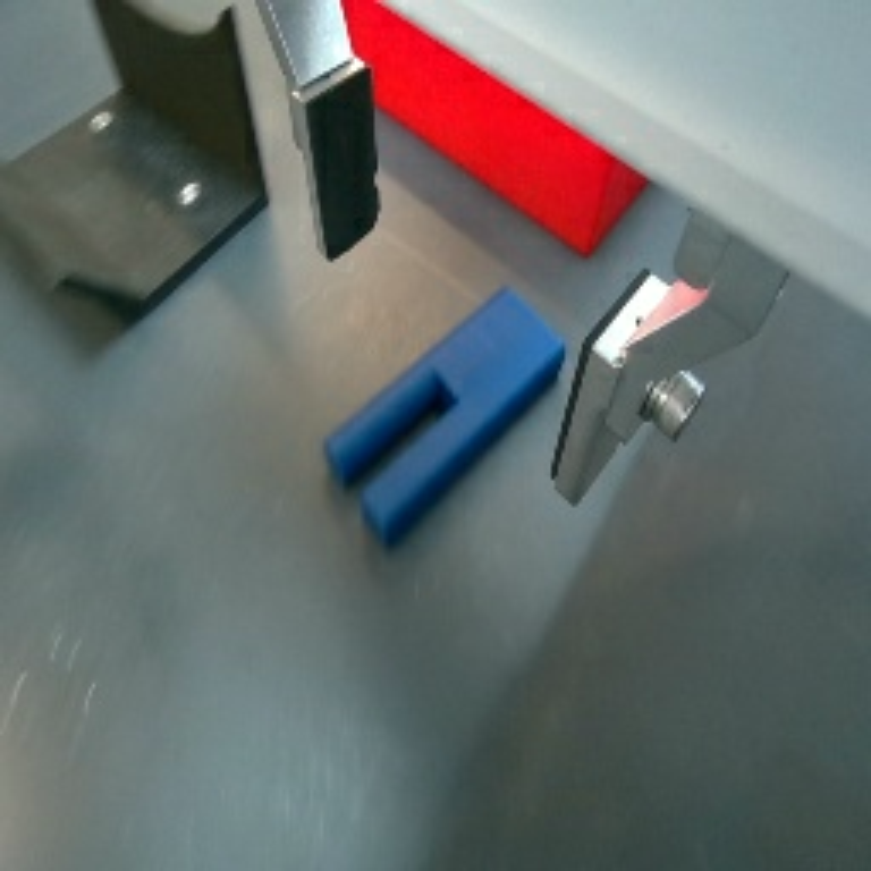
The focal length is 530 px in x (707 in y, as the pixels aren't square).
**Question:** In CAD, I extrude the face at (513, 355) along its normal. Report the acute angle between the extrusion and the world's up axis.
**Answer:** ~1°

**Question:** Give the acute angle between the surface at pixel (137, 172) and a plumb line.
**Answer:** ~89°

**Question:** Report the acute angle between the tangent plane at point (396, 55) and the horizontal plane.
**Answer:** ~90°

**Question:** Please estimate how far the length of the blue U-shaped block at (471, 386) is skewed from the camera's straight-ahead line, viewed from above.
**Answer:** ~45°

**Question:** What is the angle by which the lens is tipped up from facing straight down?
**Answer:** ~34°

